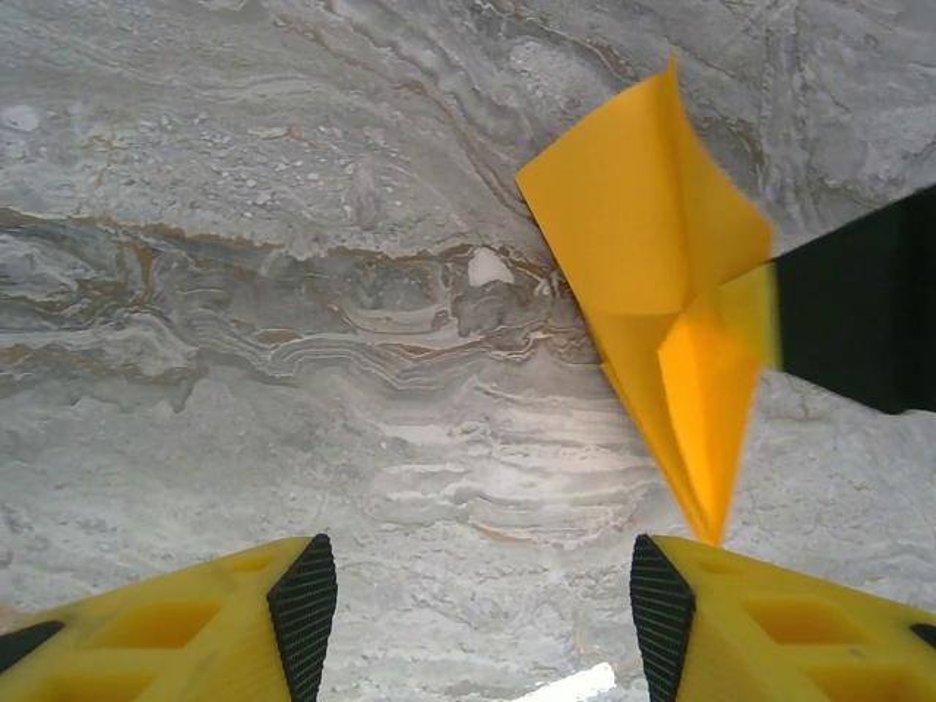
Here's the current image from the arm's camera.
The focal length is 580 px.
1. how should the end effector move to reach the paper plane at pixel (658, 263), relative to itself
Head 7.5 centimetres to the right, 0.0 centimetres up and 16.9 centimetres forward.
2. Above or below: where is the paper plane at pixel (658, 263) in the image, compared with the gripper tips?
The paper plane at pixel (658, 263) appears above the gripper tips in the image.
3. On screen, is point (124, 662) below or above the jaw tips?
In the camera image, point (124, 662) is below the jaw tips.
